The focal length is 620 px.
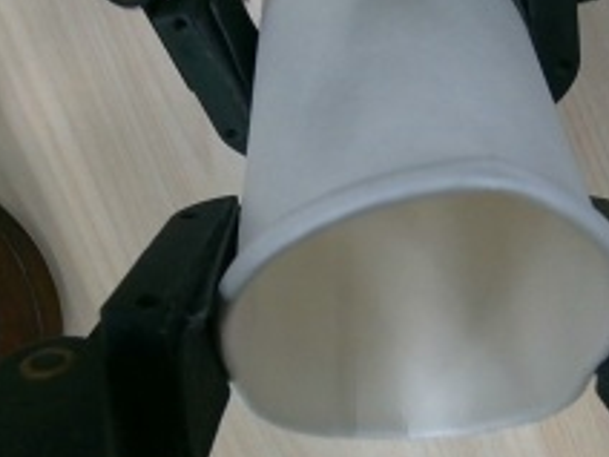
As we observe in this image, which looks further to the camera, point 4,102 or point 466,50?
point 4,102

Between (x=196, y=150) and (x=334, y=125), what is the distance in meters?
0.149

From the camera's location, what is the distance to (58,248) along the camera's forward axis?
0.777 feet

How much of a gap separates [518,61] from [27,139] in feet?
0.667

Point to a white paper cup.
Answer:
(415, 225)

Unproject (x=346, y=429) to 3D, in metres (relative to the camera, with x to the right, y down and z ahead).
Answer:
(0.006, 0.030, 0.093)

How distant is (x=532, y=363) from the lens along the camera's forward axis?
0.087 m

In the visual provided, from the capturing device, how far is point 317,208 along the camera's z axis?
0.210 ft

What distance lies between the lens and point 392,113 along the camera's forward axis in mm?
66

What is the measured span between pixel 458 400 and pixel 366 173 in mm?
45

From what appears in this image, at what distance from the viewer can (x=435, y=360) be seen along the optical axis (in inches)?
3.71

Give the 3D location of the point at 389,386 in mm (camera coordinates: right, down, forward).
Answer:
(13, 24, 94)

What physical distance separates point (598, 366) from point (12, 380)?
0.072 metres

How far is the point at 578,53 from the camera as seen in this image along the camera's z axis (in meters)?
0.110

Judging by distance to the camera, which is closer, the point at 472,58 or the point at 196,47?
the point at 472,58

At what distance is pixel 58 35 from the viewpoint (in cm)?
22.2

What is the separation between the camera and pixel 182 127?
0.212m

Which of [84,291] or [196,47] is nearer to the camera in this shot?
[196,47]
